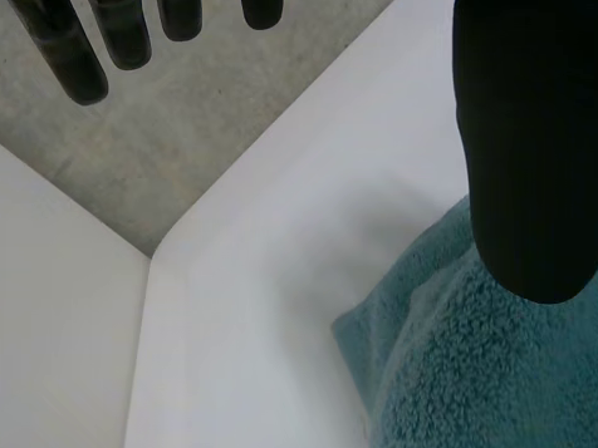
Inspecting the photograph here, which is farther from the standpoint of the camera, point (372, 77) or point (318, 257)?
point (372, 77)

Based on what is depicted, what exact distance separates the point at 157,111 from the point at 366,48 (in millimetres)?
235

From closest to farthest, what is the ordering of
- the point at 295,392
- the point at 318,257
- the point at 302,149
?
the point at 295,392
the point at 318,257
the point at 302,149

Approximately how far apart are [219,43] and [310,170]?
202 mm

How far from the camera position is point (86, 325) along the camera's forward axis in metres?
0.389

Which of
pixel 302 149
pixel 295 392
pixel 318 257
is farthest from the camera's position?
pixel 302 149

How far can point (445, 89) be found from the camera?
38.3 cm

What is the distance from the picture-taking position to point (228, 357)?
308mm

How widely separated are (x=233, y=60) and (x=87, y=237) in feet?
0.803

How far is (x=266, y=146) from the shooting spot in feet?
1.692

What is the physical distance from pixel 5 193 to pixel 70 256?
0.084 m

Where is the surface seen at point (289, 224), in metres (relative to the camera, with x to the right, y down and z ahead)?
(-0.008, 0.000, 0.386)

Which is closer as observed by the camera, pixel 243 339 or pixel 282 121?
pixel 243 339

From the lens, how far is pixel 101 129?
0.529 meters

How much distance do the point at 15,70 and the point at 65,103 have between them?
2.25 inches

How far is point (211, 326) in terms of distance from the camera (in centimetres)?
34.7

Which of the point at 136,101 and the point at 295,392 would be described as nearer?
the point at 295,392

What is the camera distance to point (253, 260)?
1.239 ft

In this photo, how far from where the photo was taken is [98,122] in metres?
0.526

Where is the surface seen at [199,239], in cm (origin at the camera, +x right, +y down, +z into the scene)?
(-9.8, 1.5, 48.2)

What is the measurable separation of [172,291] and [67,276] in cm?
9.2

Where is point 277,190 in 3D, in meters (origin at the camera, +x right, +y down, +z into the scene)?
(-0.020, -0.030, 0.435)

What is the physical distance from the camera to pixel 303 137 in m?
0.471
